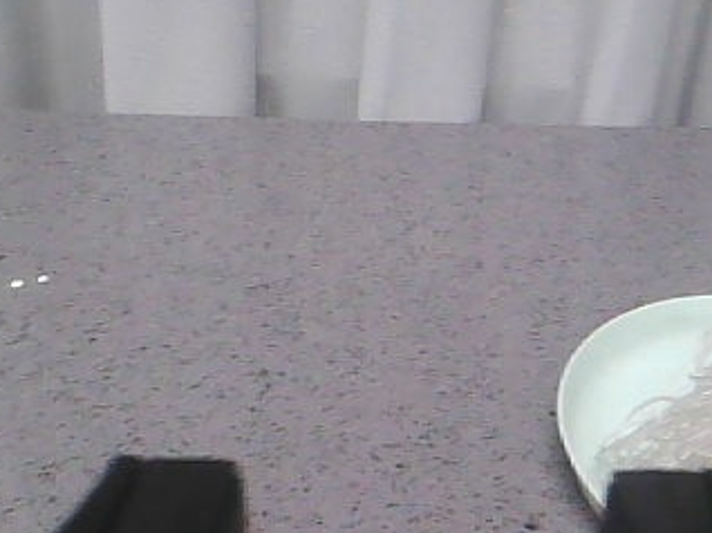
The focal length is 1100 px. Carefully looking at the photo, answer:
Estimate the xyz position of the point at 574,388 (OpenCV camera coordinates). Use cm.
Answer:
(9.1, 5.1, 45.2)

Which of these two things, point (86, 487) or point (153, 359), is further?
point (153, 359)

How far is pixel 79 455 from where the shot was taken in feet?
1.432

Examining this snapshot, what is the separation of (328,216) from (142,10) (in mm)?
183

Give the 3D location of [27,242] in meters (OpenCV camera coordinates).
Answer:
(-0.164, -0.012, 0.566)

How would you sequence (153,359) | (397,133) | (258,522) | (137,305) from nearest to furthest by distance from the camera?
1. (258,522)
2. (153,359)
3. (137,305)
4. (397,133)

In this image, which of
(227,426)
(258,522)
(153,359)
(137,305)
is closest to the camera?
(258,522)

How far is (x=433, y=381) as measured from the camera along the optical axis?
47.8cm

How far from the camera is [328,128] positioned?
685 mm

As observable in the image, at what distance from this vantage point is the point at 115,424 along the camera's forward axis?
17.84 inches

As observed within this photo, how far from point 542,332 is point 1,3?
395mm

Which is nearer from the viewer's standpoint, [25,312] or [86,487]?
[86,487]

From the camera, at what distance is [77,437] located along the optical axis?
445 mm

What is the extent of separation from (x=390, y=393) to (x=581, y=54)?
1.065 ft

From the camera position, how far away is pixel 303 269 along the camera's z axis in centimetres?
55.0

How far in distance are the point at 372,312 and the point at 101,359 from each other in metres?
0.124

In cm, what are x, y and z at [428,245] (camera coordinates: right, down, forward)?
(3.8, -1.1, 57.3)

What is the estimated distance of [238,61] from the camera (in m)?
0.692

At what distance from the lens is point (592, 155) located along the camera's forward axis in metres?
0.667

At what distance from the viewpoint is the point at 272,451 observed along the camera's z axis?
0.440 meters

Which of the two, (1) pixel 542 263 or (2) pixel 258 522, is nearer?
(2) pixel 258 522

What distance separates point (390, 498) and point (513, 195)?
251 millimetres

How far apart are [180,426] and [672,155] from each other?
0.372m
